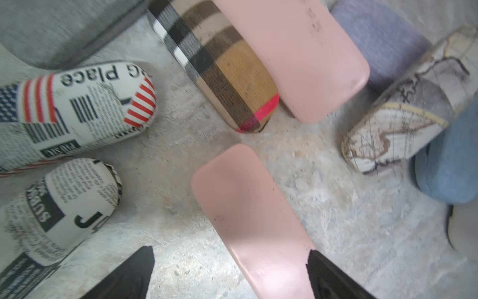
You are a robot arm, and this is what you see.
**how far left right up down to get on the plaid case located at x=209, y=49
(in inches) Count right and down as positive.**
-0.8, -4.0

**Give me the range from the camera to the plaid case located at x=209, y=49. (in inches)**
5.8

